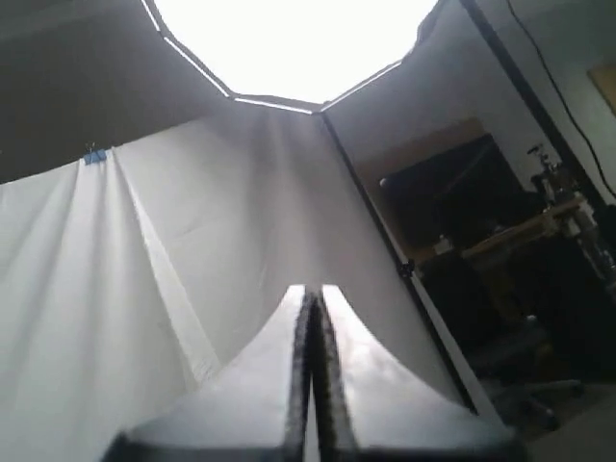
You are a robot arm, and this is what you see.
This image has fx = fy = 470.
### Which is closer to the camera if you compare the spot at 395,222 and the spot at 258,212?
The spot at 258,212

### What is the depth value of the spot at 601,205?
111.2 centimeters

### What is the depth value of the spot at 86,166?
116.8 centimeters

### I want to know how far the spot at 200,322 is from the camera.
105.7 centimeters

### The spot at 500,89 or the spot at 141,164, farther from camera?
The spot at 500,89

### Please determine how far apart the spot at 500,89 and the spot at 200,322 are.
359.5 centimeters

